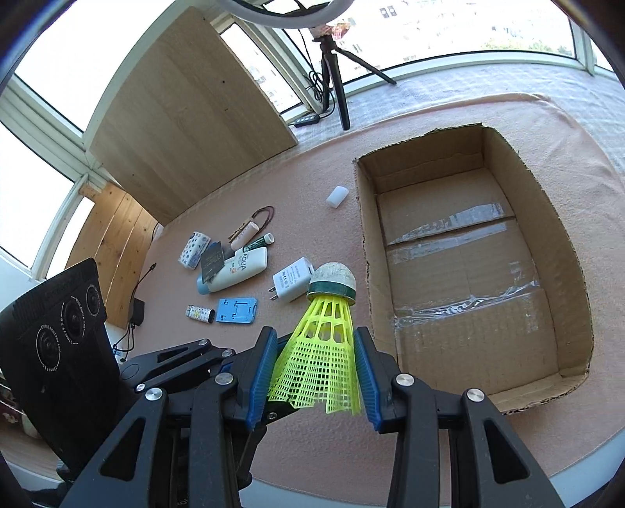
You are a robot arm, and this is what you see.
Which object, the small white cap near [339, 193] or the cardboard box, has more distance to the camera?

The farther one is the small white cap.

